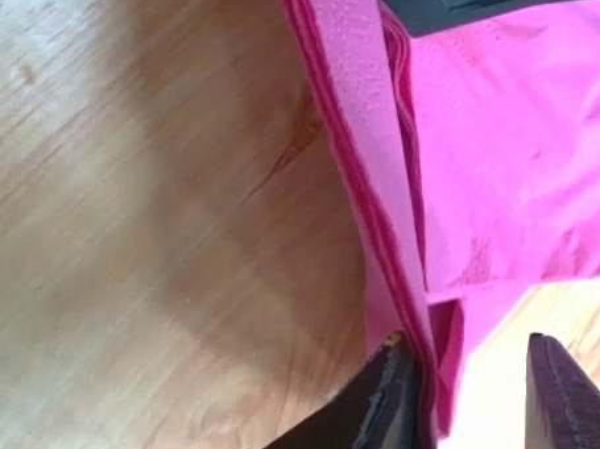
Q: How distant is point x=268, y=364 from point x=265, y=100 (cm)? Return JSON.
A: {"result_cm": 5.6}
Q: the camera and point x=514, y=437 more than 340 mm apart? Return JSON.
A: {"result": false}
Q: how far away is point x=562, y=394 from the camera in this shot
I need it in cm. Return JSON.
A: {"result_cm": 10.6}
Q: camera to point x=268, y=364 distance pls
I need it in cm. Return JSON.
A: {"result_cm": 18.6}
